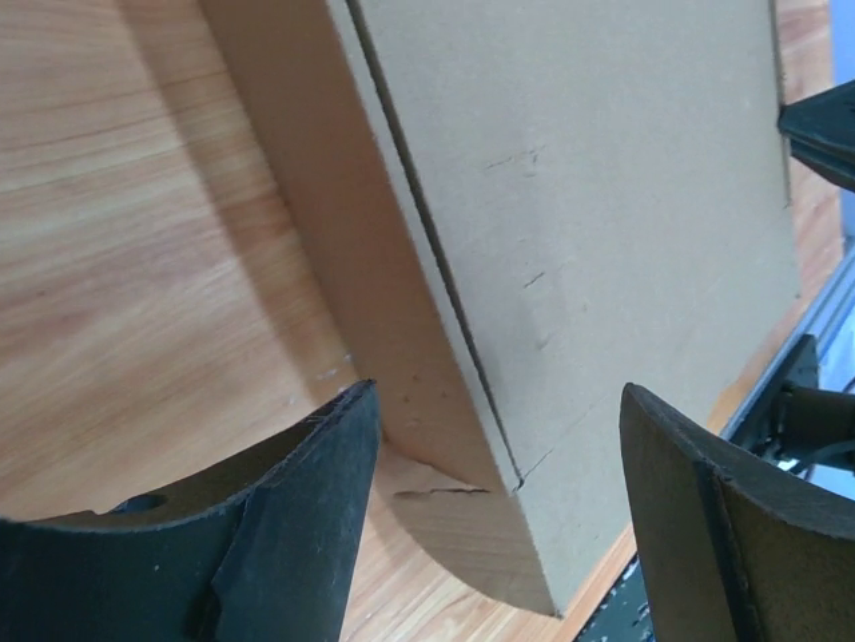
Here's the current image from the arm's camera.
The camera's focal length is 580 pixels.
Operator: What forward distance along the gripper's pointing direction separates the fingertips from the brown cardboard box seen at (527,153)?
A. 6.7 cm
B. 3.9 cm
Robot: A
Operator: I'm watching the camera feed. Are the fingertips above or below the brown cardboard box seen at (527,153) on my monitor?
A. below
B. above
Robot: A
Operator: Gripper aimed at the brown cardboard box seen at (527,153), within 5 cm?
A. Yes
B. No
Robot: A
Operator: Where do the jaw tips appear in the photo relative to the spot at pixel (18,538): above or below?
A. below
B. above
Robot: B
